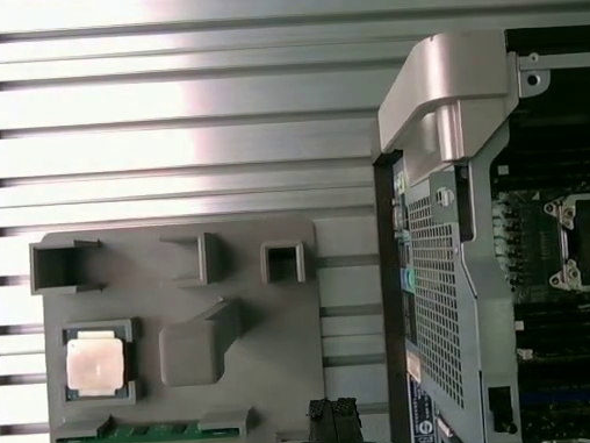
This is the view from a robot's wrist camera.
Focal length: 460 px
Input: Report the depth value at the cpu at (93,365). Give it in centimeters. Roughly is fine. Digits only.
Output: 35
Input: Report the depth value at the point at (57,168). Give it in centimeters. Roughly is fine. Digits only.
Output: 38
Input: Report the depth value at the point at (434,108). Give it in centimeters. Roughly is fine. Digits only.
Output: 22
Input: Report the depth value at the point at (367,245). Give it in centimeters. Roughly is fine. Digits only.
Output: 37
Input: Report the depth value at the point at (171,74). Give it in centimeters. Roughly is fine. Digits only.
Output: 38
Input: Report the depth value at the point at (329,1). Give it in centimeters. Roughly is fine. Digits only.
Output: 38
